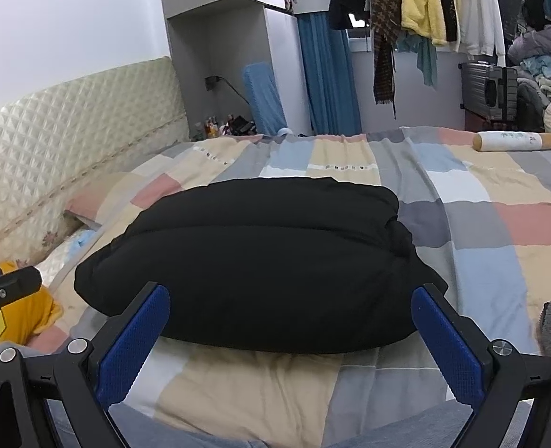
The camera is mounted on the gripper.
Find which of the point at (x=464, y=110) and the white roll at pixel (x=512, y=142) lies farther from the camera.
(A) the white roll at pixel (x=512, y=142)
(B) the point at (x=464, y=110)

B

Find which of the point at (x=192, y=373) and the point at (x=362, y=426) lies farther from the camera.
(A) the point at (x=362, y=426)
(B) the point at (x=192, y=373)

B

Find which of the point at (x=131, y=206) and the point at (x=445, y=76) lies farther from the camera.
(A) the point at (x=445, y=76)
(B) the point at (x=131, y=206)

A

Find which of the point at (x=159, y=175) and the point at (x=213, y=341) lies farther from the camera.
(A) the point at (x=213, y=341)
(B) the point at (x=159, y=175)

B

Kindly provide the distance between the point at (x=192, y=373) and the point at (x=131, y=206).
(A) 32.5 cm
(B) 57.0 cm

B

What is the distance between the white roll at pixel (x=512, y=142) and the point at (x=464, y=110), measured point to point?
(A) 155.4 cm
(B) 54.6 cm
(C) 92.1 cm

A

